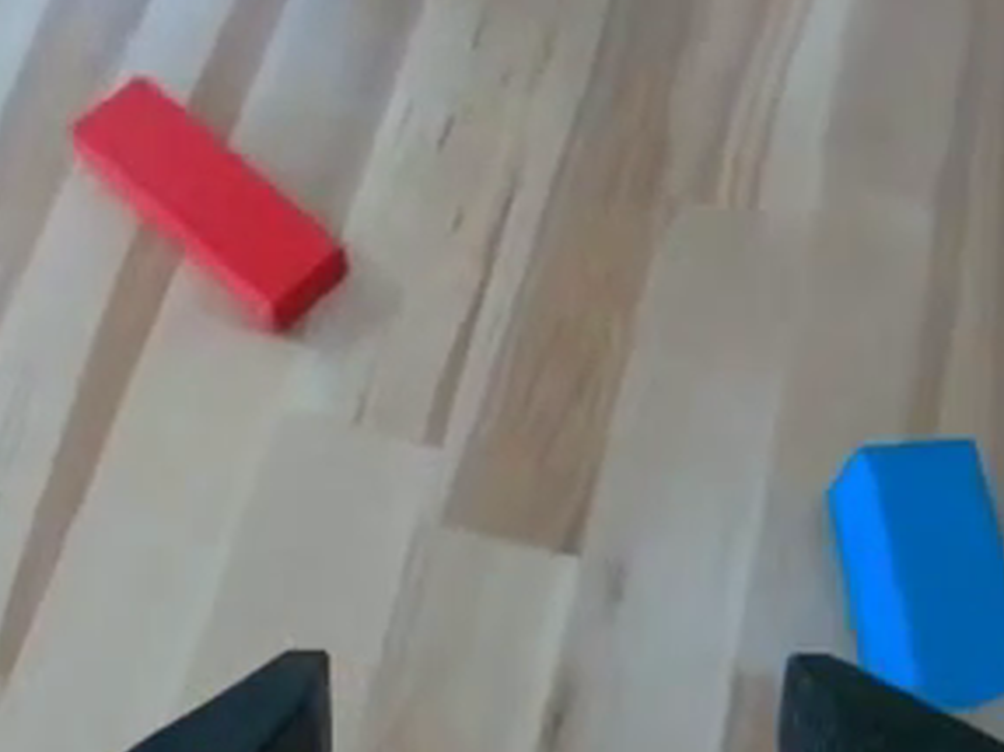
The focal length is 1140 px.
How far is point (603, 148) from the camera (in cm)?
34.6
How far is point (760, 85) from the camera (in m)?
0.35
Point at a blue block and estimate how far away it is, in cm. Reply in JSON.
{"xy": [928, 568], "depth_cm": 26.5}
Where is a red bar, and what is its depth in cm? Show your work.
Position in the image: (208, 204)
Endpoints: (170, 244), (248, 158)
Apparent size = √((248 − 170)² + (244 − 158)²) = 116 px
True size ≈ 3.4 cm
Depth = focal length × true size / apparent size = 1140 × 3.4 / 116 = 33.4 cm
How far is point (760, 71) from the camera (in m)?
0.36
